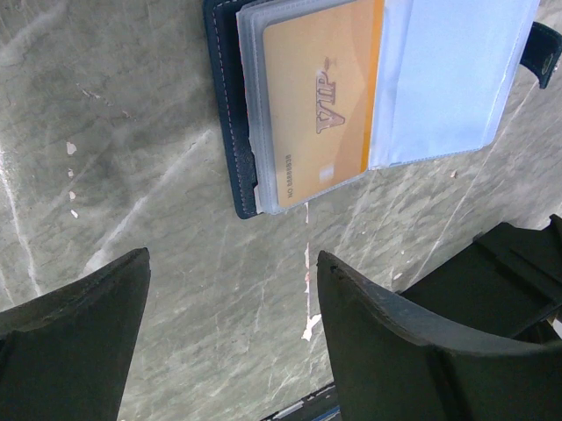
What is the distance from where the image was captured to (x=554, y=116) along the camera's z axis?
290 mm

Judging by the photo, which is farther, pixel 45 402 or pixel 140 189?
pixel 140 189

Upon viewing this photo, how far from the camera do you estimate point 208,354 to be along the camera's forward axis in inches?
10.08

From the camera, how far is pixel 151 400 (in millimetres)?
256

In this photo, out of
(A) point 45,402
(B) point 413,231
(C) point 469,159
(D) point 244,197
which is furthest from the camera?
(B) point 413,231

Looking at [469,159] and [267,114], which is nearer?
[267,114]

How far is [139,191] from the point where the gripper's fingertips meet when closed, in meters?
0.05

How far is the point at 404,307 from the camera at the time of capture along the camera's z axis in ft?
0.30

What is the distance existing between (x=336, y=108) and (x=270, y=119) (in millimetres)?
34

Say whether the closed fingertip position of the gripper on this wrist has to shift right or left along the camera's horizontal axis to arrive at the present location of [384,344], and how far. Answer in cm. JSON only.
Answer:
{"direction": "right", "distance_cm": 4.0}

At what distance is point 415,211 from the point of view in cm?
27.5

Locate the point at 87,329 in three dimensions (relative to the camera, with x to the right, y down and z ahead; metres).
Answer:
(-0.047, 0.029, 0.088)

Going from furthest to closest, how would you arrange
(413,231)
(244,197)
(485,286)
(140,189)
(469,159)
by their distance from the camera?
(485,286) > (413,231) > (469,159) > (244,197) > (140,189)

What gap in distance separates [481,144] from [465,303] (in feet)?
0.51

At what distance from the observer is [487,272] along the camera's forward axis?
325 mm

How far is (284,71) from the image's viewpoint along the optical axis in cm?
14.6

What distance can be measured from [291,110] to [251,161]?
31 millimetres

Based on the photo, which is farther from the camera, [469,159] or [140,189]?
[469,159]

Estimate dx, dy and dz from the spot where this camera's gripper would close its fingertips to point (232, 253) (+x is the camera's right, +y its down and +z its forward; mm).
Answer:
(-8, 5, 61)

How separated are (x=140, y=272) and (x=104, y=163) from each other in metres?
0.05

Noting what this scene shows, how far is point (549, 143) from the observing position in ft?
1.01

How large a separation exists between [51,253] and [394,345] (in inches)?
5.74

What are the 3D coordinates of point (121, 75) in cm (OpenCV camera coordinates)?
(-5.7, -4.8, 13.0)

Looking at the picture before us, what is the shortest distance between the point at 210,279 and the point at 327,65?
0.13 m

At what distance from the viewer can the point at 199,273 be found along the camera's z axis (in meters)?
0.21

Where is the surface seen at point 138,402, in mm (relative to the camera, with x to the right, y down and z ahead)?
(-98, 131, 249)

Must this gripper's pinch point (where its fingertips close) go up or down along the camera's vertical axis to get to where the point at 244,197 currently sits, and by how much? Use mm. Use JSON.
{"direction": "up", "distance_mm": 25}
